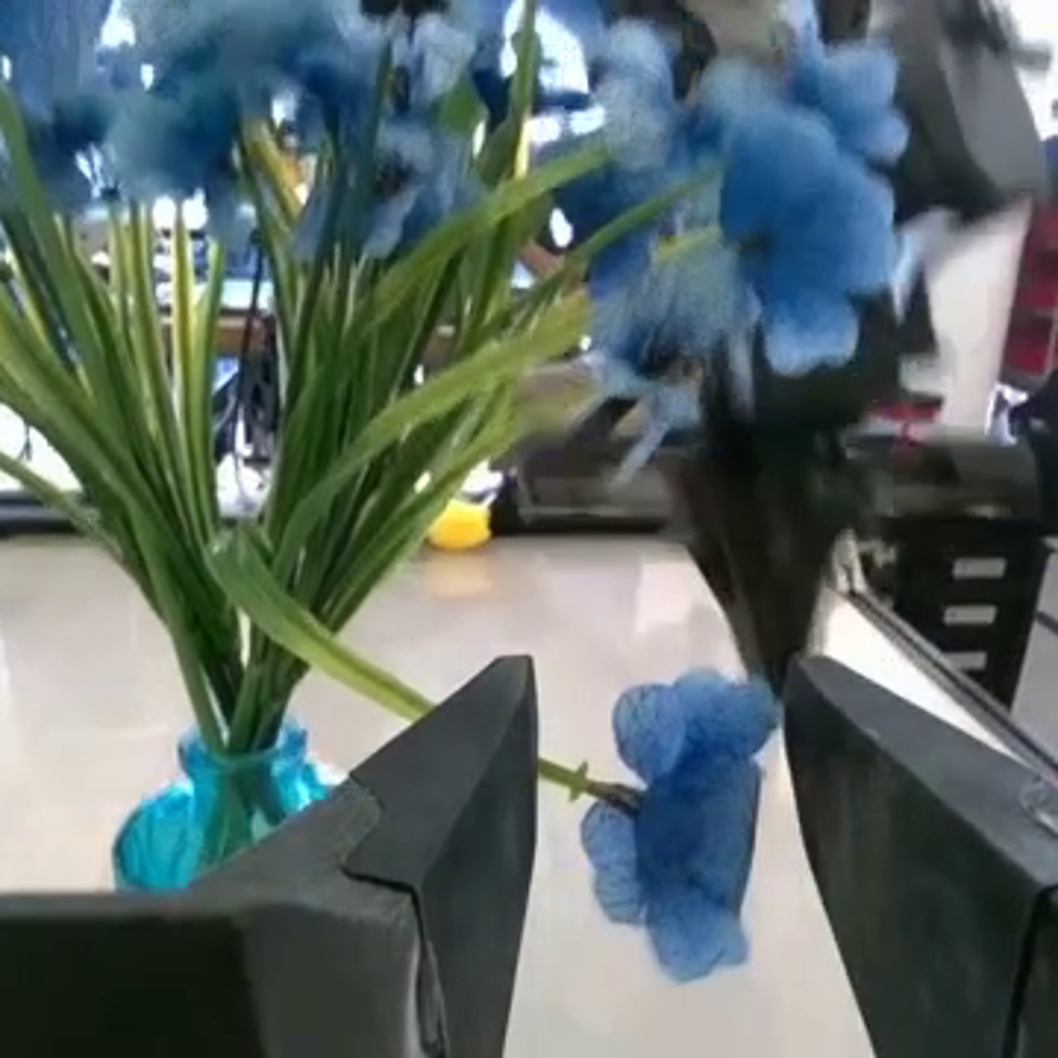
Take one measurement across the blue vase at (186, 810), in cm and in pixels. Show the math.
True size ≈ 5.7 cm
Endpoints: (113, 856), (305, 736)
Size in pixels = sqrt((305 - 113)^2 + (856 - 736)^2) = 226 px
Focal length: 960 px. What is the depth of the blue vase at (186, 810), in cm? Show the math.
Depth = focal length * true size / size in pixels = 960 * 5.7 / 226 = 24.2 cm
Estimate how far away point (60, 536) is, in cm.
67.8
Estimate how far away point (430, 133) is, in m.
0.159
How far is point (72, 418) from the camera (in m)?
0.204
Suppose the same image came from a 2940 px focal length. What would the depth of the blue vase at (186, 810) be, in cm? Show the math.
Depth = focal length * true size / size in pixels = 2940 * 5.7 / 226 = 74.2 cm
